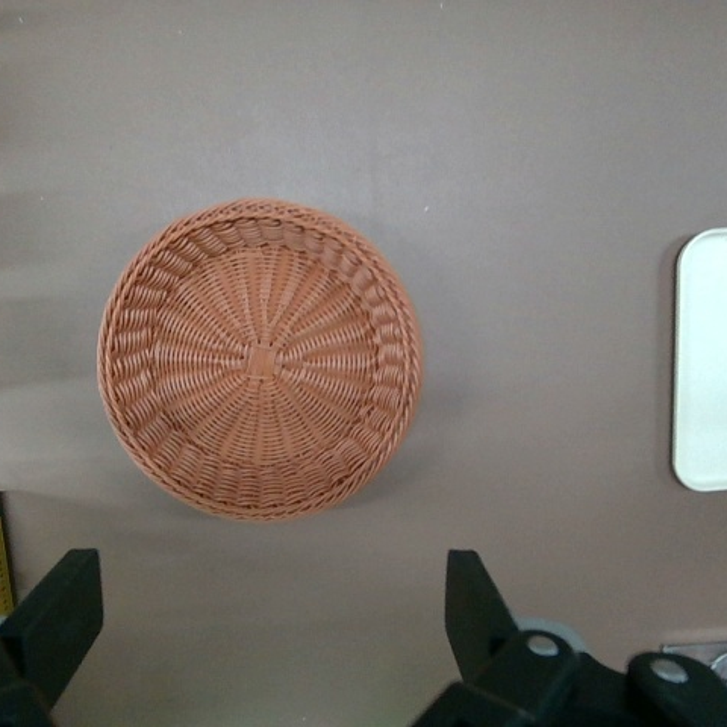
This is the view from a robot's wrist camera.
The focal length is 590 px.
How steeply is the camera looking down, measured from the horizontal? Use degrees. 80°
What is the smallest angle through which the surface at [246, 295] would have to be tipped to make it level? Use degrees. 2°
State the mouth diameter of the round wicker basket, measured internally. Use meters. 0.273 m
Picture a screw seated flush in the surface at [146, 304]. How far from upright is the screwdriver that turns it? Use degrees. 51°
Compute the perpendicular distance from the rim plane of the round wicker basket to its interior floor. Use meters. 0.044 m
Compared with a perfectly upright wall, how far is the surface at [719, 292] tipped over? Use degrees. 90°
